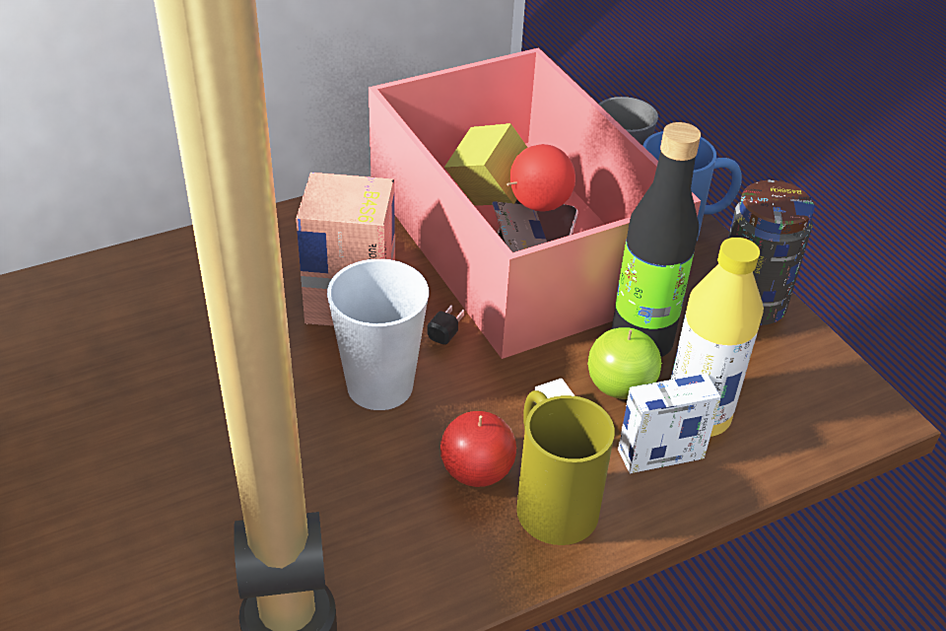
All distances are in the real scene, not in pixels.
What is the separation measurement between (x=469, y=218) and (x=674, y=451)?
27.4 centimetres

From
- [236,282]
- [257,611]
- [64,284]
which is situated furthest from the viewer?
[64,284]

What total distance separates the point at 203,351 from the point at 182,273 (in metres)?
0.11

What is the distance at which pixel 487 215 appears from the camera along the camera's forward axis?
120.7 centimetres

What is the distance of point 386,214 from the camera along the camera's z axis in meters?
1.00

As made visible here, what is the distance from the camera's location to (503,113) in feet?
4.15

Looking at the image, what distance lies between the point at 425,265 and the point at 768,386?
354 millimetres

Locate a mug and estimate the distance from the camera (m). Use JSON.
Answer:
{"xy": [561, 483], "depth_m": 0.852}

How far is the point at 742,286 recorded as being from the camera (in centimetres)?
89.5

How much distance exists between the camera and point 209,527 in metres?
0.90

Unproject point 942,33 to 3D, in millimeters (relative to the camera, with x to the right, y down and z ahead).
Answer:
(1249, -751, 3033)

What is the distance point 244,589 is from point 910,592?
1.30 m

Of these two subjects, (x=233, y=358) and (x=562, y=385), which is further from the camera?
(x=562, y=385)

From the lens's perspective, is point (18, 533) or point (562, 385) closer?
point (18, 533)

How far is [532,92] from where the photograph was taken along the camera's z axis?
126.4cm

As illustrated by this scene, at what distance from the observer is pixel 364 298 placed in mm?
993

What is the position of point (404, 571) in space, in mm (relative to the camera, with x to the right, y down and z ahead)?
(-53, 197, 880)

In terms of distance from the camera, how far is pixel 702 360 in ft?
3.07

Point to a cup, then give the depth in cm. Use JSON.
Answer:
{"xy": [378, 346], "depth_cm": 93.5}
